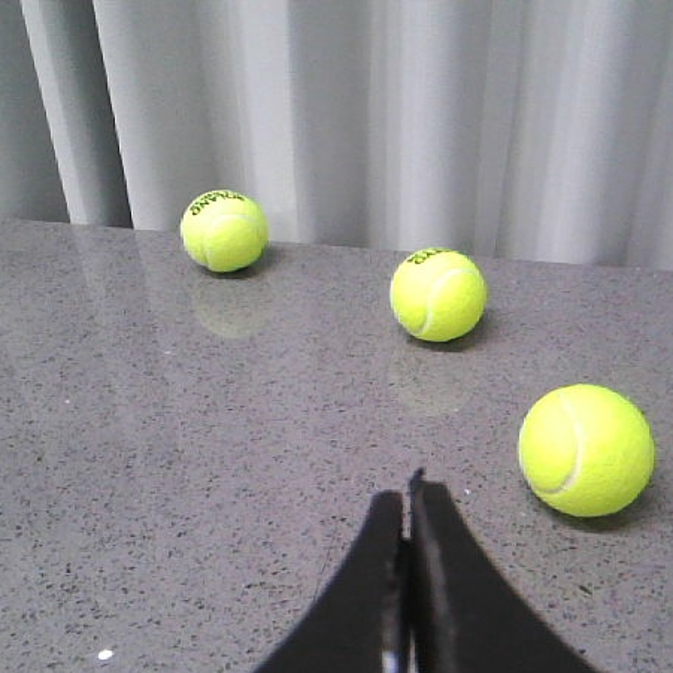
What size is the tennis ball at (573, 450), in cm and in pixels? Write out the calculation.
Real size ≈ 6.6 cm
Edge pixels: (518, 450), (654, 450)
Size in the image = 654 - 518 = 136 px
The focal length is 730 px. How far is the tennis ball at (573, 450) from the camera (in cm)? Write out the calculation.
Distance = focal length × real size / size in the image = 730 × 6.6 / 136 = 35.4 cm
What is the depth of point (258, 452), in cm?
42.2
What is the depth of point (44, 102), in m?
0.645
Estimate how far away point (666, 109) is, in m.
0.614
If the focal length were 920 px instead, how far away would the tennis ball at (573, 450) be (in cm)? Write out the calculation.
Distance = focal length × real size / size in the image = 920 × 6.6 / 136 = 44.6 cm
